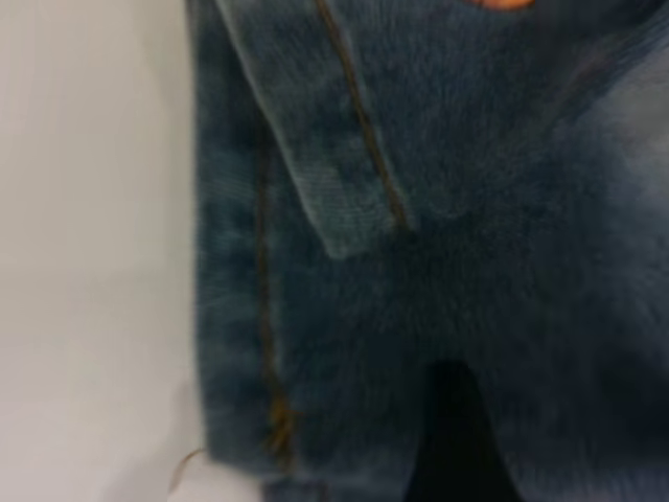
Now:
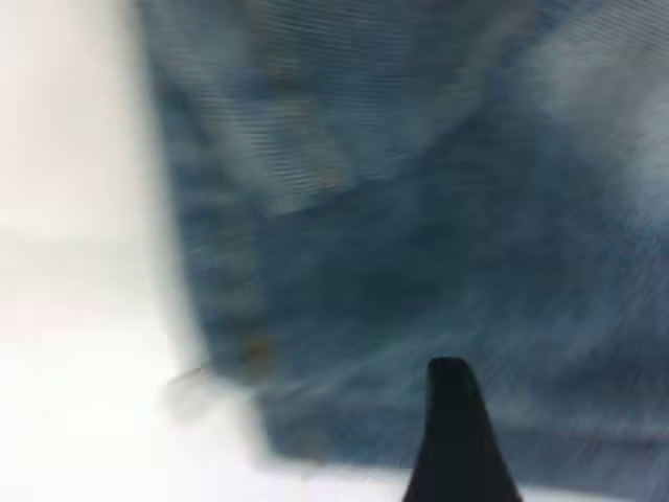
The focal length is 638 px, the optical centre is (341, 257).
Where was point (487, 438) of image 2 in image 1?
on the gripper
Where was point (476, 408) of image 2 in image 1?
on the gripper
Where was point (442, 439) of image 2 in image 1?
on the gripper
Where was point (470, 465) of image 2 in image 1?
on the gripper
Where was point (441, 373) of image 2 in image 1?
on the gripper
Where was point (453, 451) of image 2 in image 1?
on the gripper
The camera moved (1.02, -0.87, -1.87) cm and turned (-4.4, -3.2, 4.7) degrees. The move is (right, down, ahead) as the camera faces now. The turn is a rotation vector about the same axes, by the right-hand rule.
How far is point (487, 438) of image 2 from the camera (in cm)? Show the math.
Match in image 1: it moves with the camera, so can't triangulate
Estimated depth ~ 9.7 cm
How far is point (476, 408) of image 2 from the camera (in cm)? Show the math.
Match in image 1: it moves with the camera, so can't triangulate
Estimated depth ~ 10.5 cm
